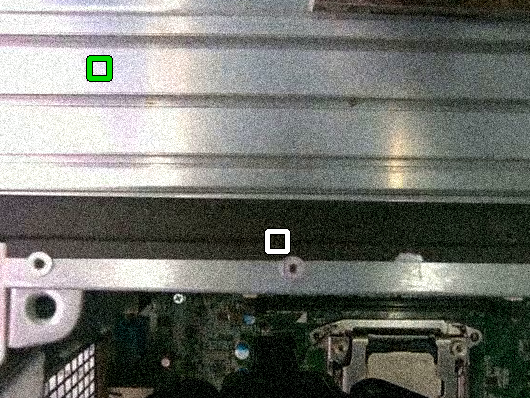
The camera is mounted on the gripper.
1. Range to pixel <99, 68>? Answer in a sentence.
It's about 9.7 inches away.
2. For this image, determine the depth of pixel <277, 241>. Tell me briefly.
Maybe 2.9 inches.
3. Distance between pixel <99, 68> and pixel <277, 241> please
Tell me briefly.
Around 8.9 inches.
